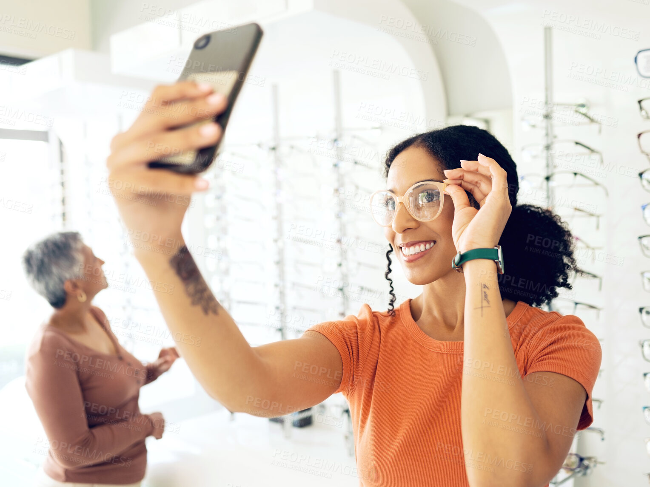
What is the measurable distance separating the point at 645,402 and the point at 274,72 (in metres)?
2.37

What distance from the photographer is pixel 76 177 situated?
4589mm

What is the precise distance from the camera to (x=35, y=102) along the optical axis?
3518 millimetres

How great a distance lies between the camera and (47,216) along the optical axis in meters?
4.62

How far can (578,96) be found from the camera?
2.26 m

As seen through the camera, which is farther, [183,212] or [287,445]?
[287,445]

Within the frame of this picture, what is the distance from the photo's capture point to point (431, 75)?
2.95m

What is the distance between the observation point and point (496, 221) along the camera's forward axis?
106 centimetres

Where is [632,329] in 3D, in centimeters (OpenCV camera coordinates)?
(127, 36, 219)

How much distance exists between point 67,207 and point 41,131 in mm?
777

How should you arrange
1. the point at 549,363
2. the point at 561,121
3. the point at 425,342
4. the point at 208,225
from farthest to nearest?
1. the point at 208,225
2. the point at 561,121
3. the point at 425,342
4. the point at 549,363

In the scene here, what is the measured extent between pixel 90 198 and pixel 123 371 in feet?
6.88

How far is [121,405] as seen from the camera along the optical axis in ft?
7.85

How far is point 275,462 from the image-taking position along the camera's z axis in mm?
2700

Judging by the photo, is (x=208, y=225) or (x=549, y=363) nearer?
(x=549, y=363)

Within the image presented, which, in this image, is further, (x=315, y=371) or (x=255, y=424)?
(x=255, y=424)

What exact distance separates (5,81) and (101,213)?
1.14m

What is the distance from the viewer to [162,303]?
2.46 ft

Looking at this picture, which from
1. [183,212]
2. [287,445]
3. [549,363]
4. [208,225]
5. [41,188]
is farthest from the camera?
[41,188]

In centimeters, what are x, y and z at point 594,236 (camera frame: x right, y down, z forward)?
(115, -3, 227)

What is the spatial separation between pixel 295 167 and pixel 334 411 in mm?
1588

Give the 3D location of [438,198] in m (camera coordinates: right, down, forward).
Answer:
(0.26, -0.10, 1.25)

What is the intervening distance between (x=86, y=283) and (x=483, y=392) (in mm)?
1915
